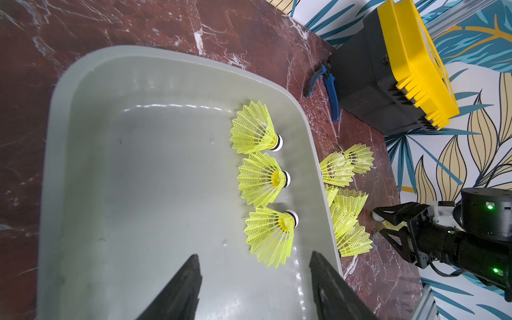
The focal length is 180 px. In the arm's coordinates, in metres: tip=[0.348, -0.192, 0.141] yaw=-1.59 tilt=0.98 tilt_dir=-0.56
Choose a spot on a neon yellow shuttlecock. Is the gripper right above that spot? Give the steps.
Neon yellow shuttlecock: pixel (271, 224)
Where the gripper would land: (184, 242)
Gap right in the image ≈ 0.103 m
Gap up in the image ≈ 0.016 m
Image right, in the arm's axes = (cos(yaw), sin(yaw)) = (cos(-1.59), sin(-1.59)) = (-0.019, -1.000)
Image up, in the arm's axes = (-sin(yaw), cos(yaw)) = (1.000, -0.019)
Move = gap right × image right + gap up × image up = 0.103 × (-0.019, -1.000) + 0.016 × (1.000, -0.019) = (0.014, -0.103) m
New position = tip + move = (0.348, -0.192) + (0.014, -0.103) = (0.362, -0.295) m
Length of the move = √(0.014² + (-0.103)²) = 0.104 m
Lined up (within 0.02 m)? 0.104 ≥ 0.02, so no
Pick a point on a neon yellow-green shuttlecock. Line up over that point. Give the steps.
Neon yellow-green shuttlecock: pixel (336, 168)
Where the gripper would land: (184, 242)
Gap right in the image ≈ 0.236 m
Gap up in the image ≈ 0.104 m
Image right, in the arm's axes = (cos(yaw), sin(yaw)) = (cos(-1.59), sin(-1.59)) = (-0.019, -1.000)
Image up, in the arm's axes = (-sin(yaw), cos(yaw)) = (1.000, -0.019)
Move = gap right × image right + gap up × image up = 0.236 × (-0.019, -1.000) + 0.104 × (1.000, -0.019) = (0.100, -0.238) m
New position = tip + move = (0.348, -0.192) + (0.100, -0.238) = (0.448, -0.430) m
Length of the move = √(0.100² + (-0.238)²) = 0.258 m
Already lined up (within 0.02 m)? 0.258 ≥ 0.02, so no
